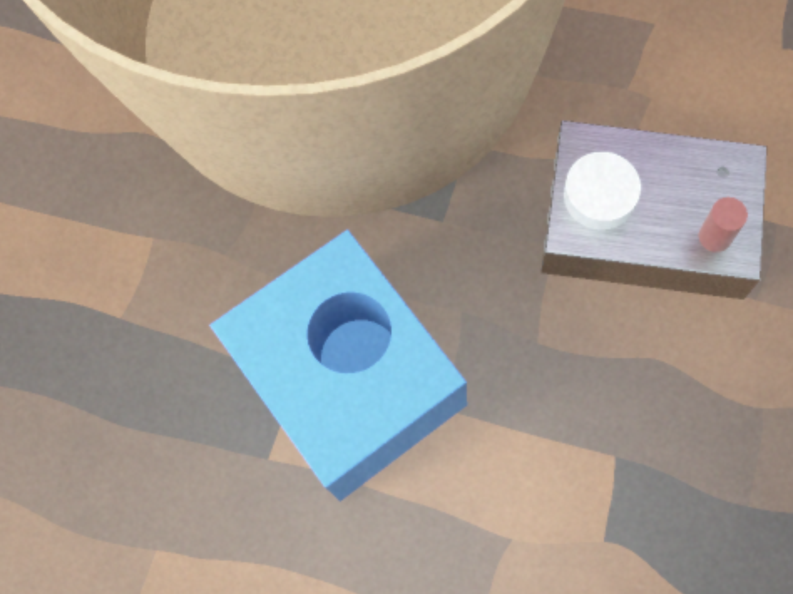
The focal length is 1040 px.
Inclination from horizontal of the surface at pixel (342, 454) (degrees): 0
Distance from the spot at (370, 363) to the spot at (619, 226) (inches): 5
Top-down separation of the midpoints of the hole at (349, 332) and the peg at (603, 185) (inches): 5
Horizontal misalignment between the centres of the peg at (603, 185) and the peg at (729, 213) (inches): 2
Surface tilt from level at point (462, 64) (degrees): 86
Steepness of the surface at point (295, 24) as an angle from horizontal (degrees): 0
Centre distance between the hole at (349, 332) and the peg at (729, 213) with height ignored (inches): 6
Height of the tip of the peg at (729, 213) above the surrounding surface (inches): 1
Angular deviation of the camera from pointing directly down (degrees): 18
